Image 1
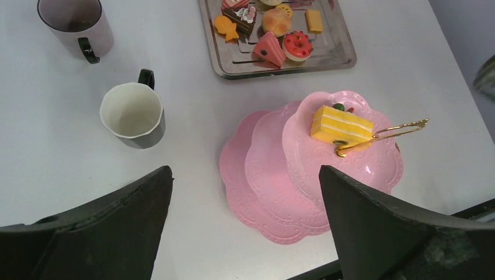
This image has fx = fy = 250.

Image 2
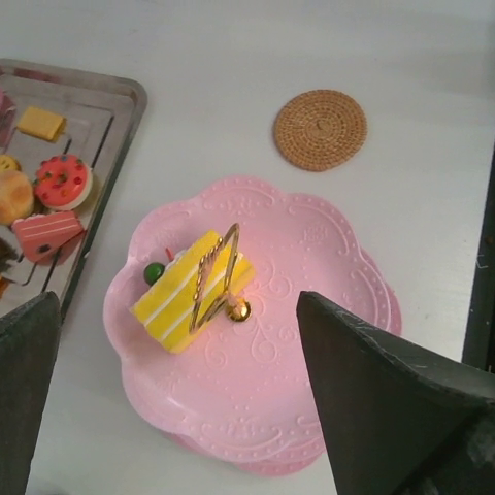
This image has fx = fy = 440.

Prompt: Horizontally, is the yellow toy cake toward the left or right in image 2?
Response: Left.

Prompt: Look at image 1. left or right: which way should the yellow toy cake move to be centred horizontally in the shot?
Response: Left.

